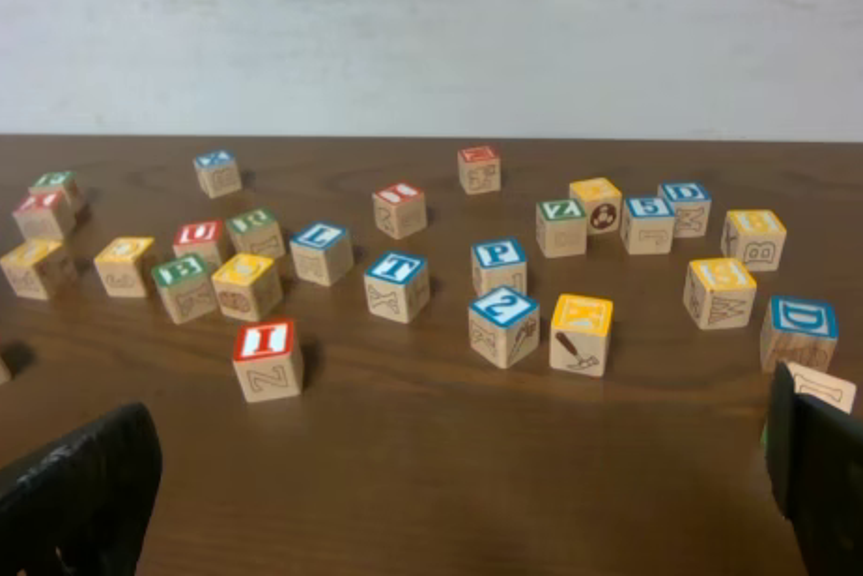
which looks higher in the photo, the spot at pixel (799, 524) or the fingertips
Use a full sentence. In the photo, the fingertips appear higher than the spot at pixel (799, 524).
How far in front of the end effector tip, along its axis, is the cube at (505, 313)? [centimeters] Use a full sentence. The forward distance from the fingertips along the tool axis to the cube at (505, 313) is 21.5 cm.
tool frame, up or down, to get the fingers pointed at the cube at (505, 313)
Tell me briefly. It's down in the gripper's frame.
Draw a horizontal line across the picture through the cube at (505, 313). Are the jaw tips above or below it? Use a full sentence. The jaw tips appear below the cube at (505, 313) in the picture.
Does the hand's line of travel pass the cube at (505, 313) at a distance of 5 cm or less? no
